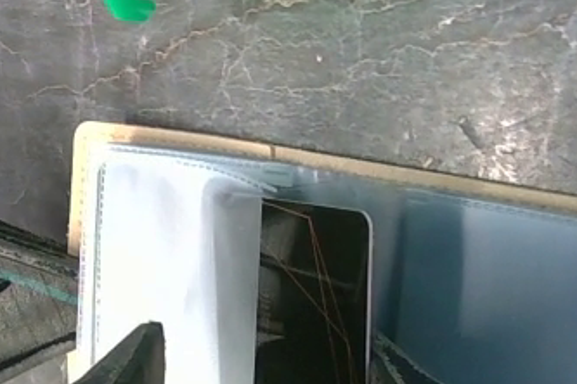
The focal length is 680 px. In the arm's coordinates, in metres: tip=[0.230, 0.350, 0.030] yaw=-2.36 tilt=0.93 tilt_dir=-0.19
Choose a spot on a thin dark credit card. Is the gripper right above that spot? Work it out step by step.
Thin dark credit card: pixel (314, 249)
Spot straight below the gripper: (261, 339)
Offset right in the image: about 0.016 m
Offset up in the image: about 0.022 m
Image right, in the arm's axes = (cos(yaw), sin(yaw)) = (cos(-2.36), sin(-2.36)) = (-0.710, -0.704)
Image up, in the arm's axes = (-sin(yaw), cos(yaw)) = (0.704, -0.710)
Move = offset right * image right + offset up * image up = 0.016 * (-0.710, -0.704) + 0.022 * (0.704, -0.710) = (0.004, -0.027) m
Target = tip + move = (0.230, 0.350) + (0.004, -0.027) = (0.234, 0.323) m
Distance to move = sqrt(0.004^2 + (-0.027)^2) = 0.027 m
Lined up (within 0.02 m)? 0.027 >= 0.02, so no
